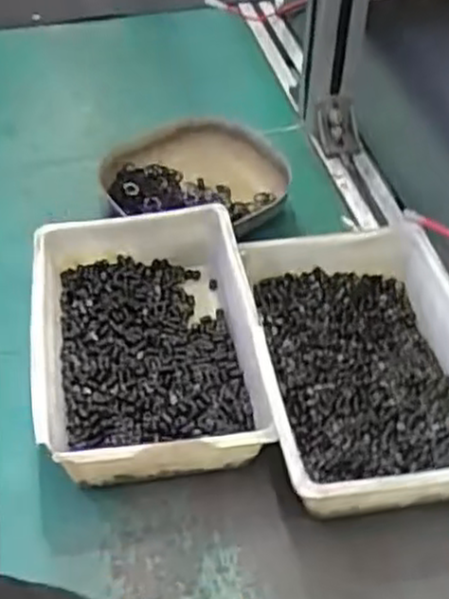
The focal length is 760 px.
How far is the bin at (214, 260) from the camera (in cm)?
50.6
